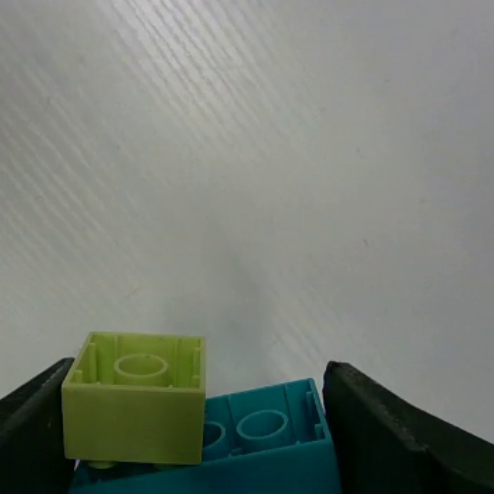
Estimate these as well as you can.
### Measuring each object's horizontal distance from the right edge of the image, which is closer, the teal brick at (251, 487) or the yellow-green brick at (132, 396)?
the teal brick

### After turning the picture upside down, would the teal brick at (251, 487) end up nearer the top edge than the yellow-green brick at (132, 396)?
yes

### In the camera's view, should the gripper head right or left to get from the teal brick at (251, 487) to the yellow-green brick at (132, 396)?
left

